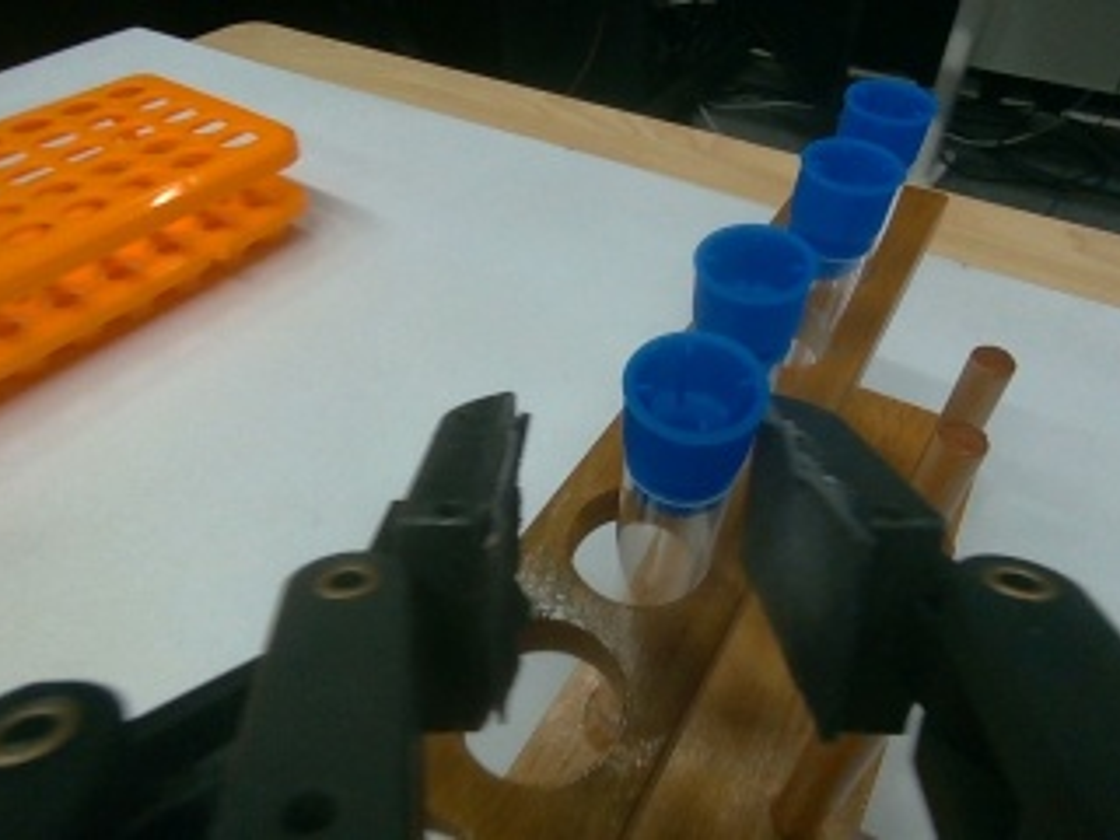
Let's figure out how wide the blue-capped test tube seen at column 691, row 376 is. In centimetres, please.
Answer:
~1.2 cm
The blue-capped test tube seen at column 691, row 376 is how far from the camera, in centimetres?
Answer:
~7.8 cm
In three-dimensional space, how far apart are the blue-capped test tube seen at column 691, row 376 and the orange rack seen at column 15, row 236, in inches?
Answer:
~11.5 in
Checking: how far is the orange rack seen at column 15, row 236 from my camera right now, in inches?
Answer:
~10.7 in
